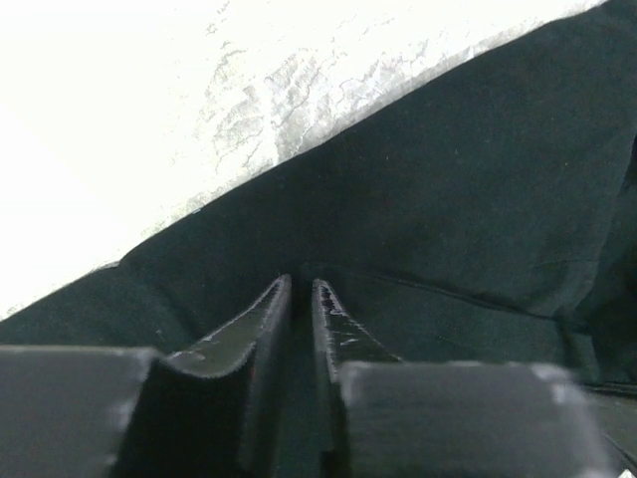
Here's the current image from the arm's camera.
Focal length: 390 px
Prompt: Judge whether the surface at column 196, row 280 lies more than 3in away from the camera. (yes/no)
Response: Yes

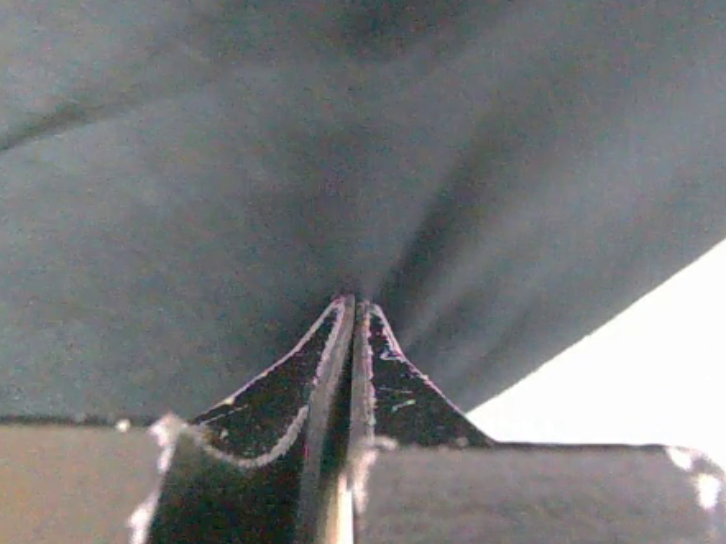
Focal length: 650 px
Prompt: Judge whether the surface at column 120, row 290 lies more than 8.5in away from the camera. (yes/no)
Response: No

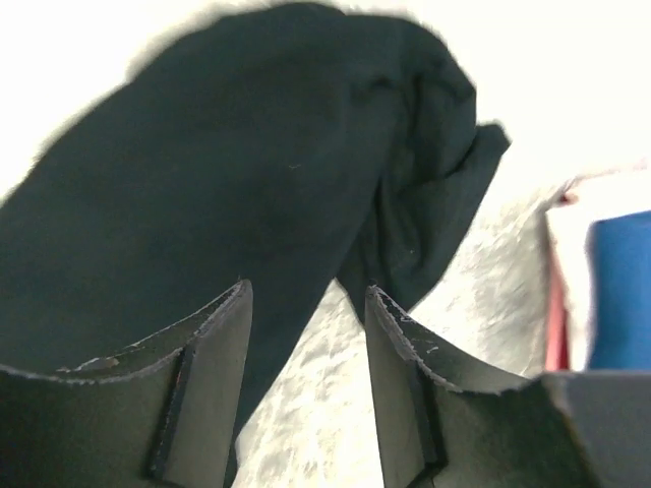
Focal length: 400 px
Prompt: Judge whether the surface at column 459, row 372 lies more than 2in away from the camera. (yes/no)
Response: Yes

